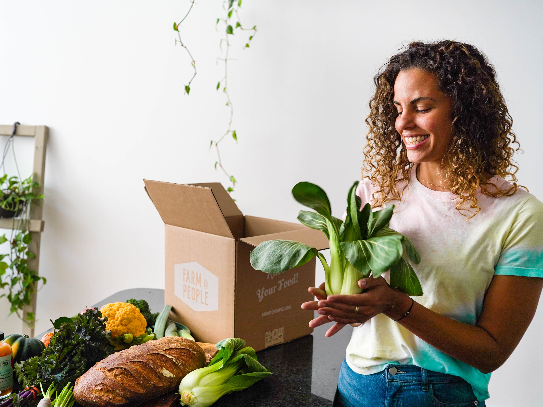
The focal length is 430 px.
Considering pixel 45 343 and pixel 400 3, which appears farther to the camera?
pixel 400 3

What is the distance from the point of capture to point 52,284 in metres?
2.71

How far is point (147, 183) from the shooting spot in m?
1.25

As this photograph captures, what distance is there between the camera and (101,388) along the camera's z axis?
91cm

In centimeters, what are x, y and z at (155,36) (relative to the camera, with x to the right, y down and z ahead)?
(-64, -92, 238)

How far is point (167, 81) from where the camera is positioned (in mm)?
2401

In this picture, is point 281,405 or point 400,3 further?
point 400,3

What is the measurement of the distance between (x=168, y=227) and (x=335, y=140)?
1.17 metres

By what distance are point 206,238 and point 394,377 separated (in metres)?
0.58

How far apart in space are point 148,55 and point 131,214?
91cm

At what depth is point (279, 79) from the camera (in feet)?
7.37

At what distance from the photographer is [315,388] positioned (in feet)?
3.53

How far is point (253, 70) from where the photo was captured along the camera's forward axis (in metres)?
2.28

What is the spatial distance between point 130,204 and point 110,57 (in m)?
0.85

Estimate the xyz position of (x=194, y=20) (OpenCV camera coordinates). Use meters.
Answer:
(-0.41, -0.98, 2.31)

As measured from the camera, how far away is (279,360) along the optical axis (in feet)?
3.94

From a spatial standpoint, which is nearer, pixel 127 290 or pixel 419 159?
pixel 419 159

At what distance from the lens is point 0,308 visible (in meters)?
2.81

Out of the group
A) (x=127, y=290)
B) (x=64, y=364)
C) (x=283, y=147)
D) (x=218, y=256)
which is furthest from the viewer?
(x=283, y=147)

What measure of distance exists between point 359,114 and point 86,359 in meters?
1.66

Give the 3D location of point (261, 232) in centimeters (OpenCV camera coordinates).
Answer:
(-3, 10, 147)

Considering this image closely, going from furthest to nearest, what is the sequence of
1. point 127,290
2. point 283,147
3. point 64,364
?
point 283,147, point 127,290, point 64,364

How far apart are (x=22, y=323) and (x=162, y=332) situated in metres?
2.04
